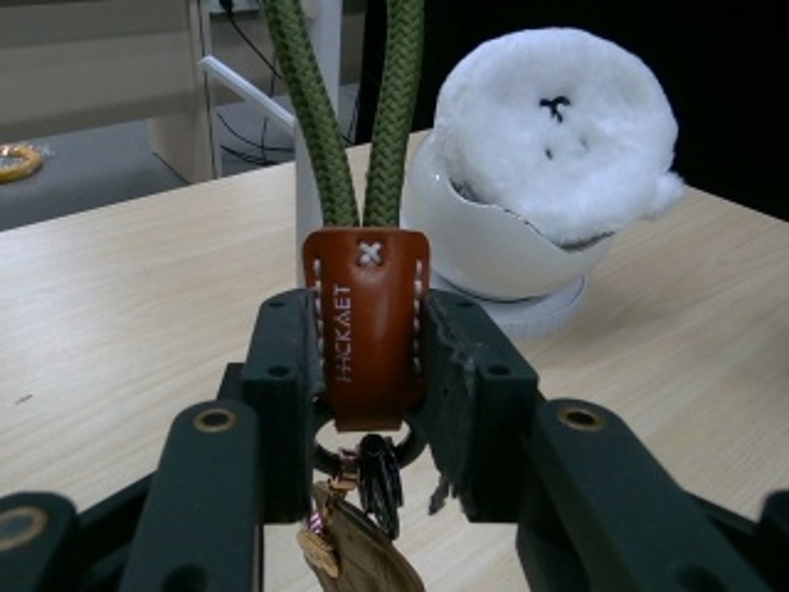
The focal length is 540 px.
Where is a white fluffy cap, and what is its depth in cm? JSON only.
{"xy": [602, 183], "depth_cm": 30.3}
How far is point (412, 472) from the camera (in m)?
0.262
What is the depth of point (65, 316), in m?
0.340
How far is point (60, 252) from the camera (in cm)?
39.9
